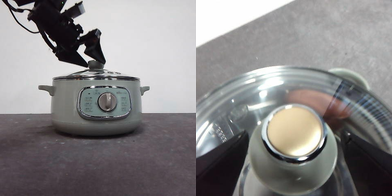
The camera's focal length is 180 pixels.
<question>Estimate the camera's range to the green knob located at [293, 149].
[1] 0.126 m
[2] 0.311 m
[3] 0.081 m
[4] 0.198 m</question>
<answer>1</answer>
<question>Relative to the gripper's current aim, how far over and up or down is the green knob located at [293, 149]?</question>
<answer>0.000 m to the left and 0.005 m down</answer>
